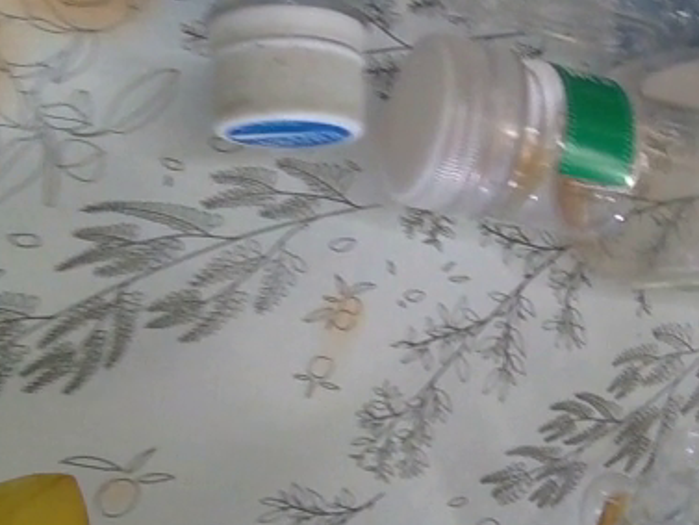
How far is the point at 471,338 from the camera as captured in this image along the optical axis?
194 millimetres

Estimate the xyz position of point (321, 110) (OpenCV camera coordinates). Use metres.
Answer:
(-0.005, -0.028, 0.134)

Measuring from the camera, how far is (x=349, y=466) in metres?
0.180

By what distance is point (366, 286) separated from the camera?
184 mm

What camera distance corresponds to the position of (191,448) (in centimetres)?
16.8

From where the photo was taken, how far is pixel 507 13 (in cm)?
17.1

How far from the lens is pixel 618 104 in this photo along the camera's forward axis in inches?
6.23

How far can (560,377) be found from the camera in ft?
0.669

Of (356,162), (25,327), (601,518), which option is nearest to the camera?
(25,327)

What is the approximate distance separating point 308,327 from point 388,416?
0.031 m

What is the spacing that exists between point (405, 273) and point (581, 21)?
0.254 feet

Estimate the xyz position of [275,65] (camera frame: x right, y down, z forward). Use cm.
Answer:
(-1.3, -3.6, 13.2)

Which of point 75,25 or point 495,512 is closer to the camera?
point 75,25

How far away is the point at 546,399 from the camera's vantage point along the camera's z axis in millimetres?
202

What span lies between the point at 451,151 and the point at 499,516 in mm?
105

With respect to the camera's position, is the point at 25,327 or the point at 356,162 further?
the point at 356,162

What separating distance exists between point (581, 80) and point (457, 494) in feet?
0.360

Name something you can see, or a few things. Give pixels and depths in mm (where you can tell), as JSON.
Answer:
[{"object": "green band", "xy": [597, 128]}, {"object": "flowered table", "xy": [193, 407], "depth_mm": 168}]
